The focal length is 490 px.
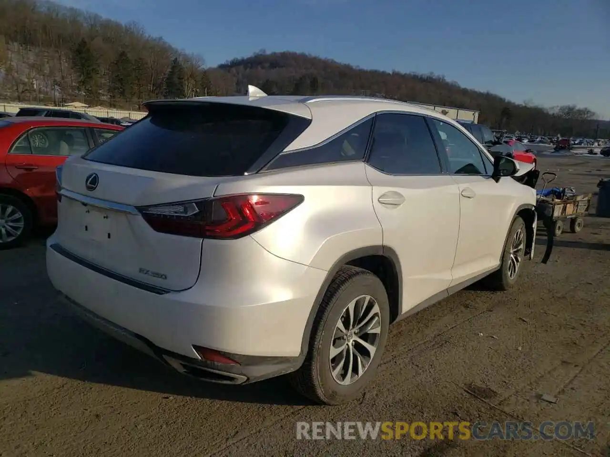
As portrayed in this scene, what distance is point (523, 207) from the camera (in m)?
5.05

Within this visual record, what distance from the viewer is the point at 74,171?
9.86ft

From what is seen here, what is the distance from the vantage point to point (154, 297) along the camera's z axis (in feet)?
7.92

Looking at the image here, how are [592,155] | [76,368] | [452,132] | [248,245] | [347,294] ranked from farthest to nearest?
[592,155]
[452,132]
[76,368]
[347,294]
[248,245]

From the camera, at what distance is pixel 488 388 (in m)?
3.29

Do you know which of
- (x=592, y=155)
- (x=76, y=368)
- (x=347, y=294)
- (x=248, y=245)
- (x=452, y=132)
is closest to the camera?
(x=248, y=245)

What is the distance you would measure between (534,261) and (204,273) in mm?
5671

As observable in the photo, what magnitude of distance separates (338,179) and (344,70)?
39.9 metres

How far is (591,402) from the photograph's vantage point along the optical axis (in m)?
3.18

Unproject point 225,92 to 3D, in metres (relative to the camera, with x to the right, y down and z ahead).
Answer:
(-3.03, -5.18, 18.52)

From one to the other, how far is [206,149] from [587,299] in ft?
14.8

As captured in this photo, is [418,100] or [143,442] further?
[418,100]

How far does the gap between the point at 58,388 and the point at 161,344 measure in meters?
1.08

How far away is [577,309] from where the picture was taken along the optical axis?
4895 millimetres

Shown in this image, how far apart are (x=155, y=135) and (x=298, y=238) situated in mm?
1195

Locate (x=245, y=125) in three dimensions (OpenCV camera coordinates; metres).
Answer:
(-0.33, -0.57, 2.73)

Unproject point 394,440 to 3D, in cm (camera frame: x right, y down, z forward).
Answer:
(50, 119, 272)

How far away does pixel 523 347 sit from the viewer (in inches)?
156

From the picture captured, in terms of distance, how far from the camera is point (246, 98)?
10.4ft

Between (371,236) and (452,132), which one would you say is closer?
(371,236)

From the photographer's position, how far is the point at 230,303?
230 centimetres

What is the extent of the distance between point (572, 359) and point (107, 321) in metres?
3.38

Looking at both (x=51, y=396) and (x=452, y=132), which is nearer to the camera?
(x=51, y=396)
